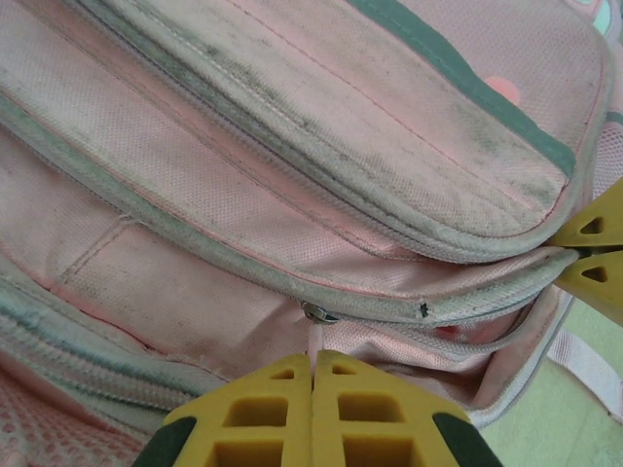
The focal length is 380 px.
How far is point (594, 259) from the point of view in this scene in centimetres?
11.3

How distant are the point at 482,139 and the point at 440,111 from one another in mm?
15

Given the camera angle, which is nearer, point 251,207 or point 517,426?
point 251,207

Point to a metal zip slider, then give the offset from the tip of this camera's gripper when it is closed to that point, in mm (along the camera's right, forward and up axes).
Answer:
[318, 311], offset (2, 9, 12)

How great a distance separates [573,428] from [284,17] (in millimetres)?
269

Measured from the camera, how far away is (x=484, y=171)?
10.6 centimetres

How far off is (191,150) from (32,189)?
0.146 feet

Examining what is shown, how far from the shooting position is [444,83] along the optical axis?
0.107m

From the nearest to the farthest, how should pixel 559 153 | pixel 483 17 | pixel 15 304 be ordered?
pixel 15 304, pixel 559 153, pixel 483 17

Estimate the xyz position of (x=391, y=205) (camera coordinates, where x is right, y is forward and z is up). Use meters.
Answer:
(0.020, 0.090, 0.006)

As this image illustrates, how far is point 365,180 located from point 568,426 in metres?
0.231

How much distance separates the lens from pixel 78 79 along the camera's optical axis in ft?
0.305

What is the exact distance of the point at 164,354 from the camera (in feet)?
0.337

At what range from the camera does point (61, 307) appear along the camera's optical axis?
0.095 meters

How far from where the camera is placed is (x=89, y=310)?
0.324ft

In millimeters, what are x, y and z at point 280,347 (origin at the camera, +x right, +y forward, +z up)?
(-8, 109, -34)

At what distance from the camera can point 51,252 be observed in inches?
3.87

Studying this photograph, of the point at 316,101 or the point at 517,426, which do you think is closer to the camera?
the point at 316,101
